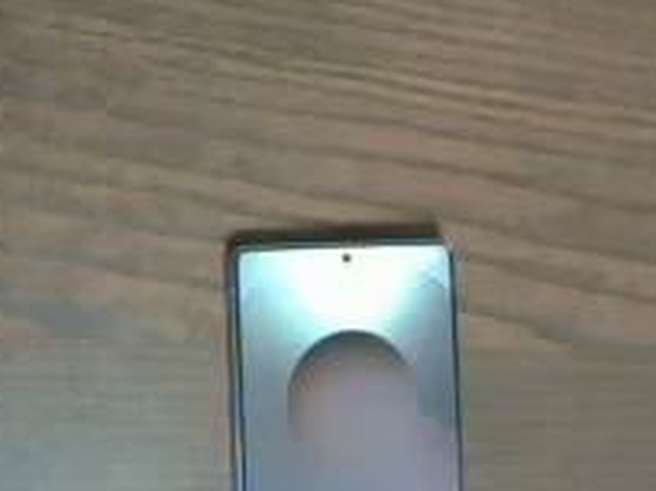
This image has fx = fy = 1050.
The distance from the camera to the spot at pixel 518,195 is 0.379 meters.
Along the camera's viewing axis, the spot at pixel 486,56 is 0.376 meters out.
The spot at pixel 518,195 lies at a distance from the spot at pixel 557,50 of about 0.056 meters.
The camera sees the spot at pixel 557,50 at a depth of 0.388 meters.
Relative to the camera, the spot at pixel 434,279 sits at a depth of 0.352 meters.
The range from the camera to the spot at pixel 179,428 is 0.326 meters.
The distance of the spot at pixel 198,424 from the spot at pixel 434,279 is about 0.090 meters.
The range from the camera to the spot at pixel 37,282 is 0.310 meters.
